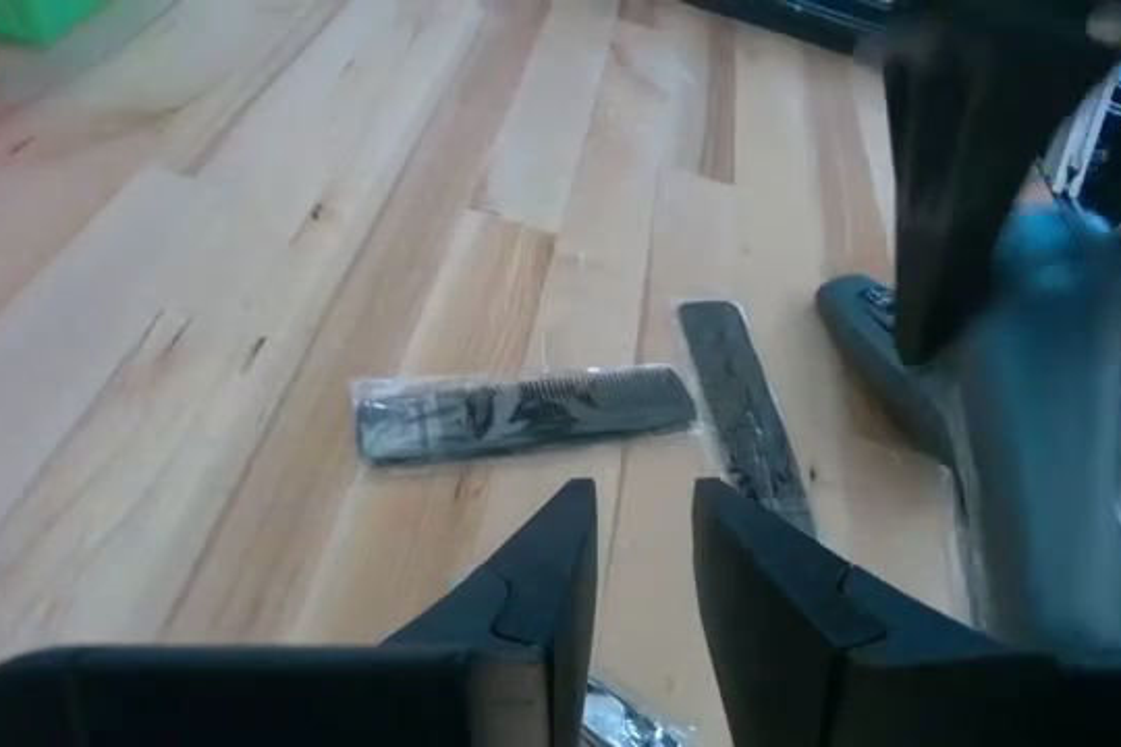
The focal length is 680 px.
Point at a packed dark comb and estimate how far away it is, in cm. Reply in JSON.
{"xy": [526, 409], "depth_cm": 25.2}
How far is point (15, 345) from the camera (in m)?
0.220
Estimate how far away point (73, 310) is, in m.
0.233
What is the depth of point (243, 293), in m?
0.254
